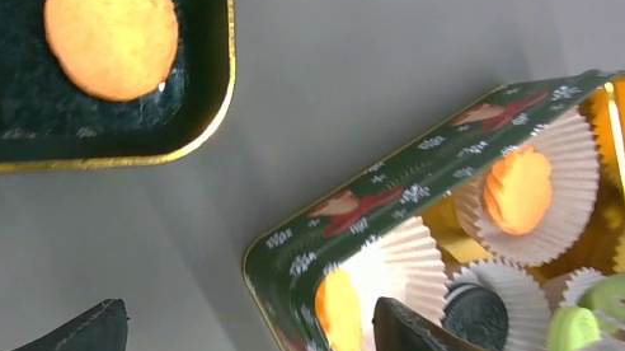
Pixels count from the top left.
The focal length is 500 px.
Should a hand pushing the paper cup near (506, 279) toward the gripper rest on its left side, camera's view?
no

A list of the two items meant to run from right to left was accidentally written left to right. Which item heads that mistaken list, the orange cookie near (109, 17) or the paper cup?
the orange cookie

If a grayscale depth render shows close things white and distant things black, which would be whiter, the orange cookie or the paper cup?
the orange cookie

